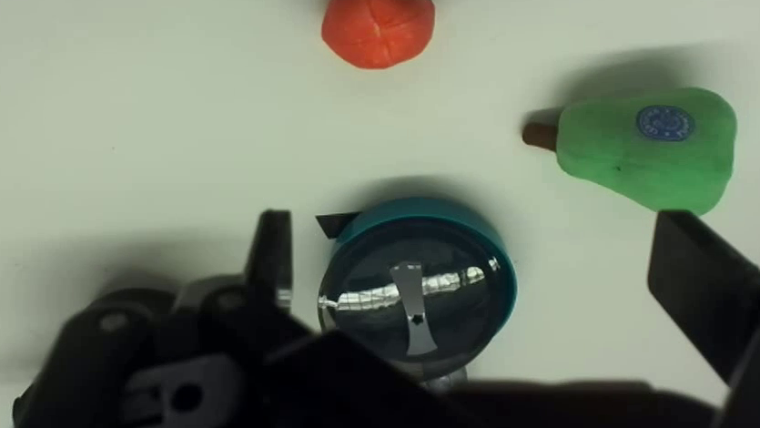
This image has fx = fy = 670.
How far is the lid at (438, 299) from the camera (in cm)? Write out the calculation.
Actual size ≈ 10.9 cm
Opposite edges: (338, 245), (496, 331)
Size in pixels = √((496 − 338)² + (331 − 245)²) = 180 px
Distance from the camera = focal length × actual size ÷ size in pixels = 670 × 10.9 ÷ 180 = 40.6 cm
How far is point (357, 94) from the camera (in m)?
0.365
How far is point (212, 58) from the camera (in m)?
0.362
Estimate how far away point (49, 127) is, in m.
0.390
